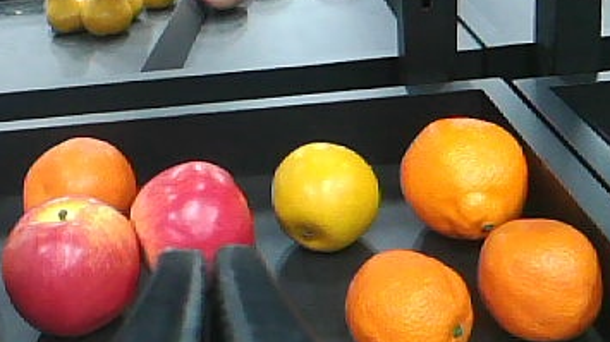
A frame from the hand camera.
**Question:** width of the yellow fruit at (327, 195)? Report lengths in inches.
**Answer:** 3.2 in

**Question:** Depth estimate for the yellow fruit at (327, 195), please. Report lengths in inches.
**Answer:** 25.3 in

